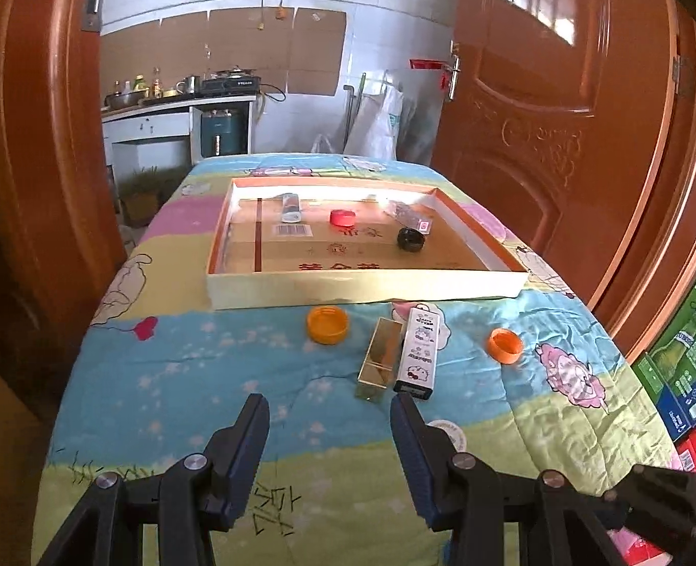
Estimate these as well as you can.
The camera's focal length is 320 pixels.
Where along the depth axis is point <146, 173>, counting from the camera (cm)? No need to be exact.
164
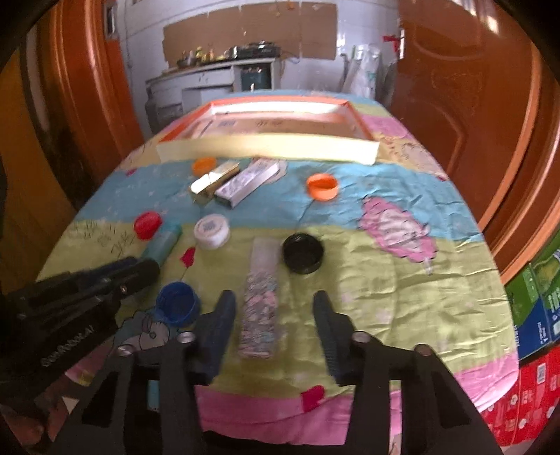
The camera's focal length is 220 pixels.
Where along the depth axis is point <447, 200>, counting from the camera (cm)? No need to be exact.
20
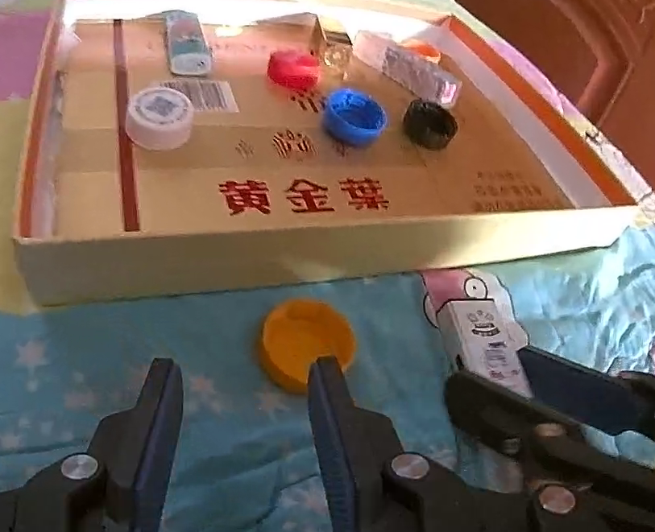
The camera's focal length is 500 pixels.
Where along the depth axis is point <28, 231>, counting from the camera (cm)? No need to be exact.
13
